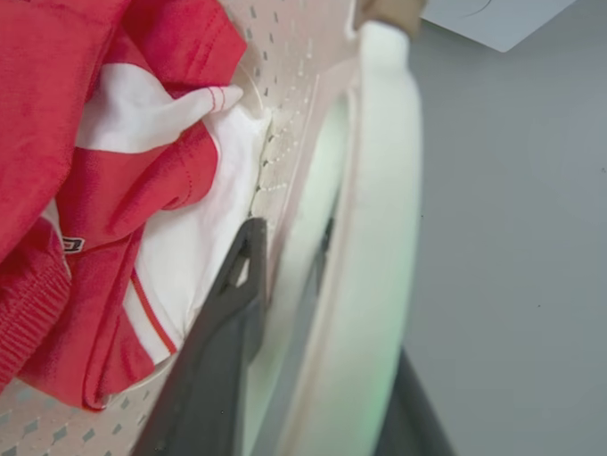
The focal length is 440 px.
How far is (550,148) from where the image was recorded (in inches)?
17.91

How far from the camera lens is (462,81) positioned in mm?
455

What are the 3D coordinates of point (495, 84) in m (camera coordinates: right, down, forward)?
(0.198, -0.149, 0.458)

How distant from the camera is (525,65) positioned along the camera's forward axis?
0.46m

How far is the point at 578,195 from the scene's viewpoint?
1.481 feet

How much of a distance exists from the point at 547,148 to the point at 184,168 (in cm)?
39.7

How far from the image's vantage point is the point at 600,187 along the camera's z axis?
45.4cm

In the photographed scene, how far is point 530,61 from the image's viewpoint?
1.513 ft

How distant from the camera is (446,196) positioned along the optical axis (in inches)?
17.41

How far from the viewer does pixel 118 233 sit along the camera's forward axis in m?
0.21

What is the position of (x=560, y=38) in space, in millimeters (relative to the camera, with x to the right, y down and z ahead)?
(272, -201, 464)

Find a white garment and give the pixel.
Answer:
(196,245)
